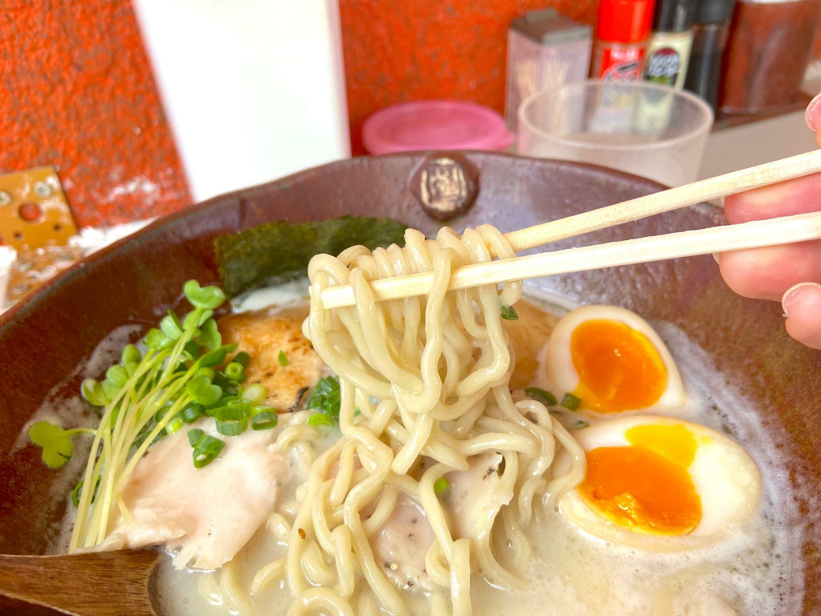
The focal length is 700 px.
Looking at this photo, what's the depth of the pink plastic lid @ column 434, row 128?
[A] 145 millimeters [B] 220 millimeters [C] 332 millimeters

[C] 332 millimeters

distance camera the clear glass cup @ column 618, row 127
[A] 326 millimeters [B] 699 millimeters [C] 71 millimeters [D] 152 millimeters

[A] 326 millimeters

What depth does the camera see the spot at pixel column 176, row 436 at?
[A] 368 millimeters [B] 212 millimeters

[B] 212 millimeters

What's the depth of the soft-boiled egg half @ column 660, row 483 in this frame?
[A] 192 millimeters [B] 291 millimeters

[A] 192 millimeters

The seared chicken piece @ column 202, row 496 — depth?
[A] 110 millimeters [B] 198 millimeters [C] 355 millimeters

[B] 198 millimeters

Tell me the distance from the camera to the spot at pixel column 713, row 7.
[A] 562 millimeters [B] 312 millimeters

[B] 312 millimeters

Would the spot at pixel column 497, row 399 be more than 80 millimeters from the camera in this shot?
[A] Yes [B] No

[A] Yes

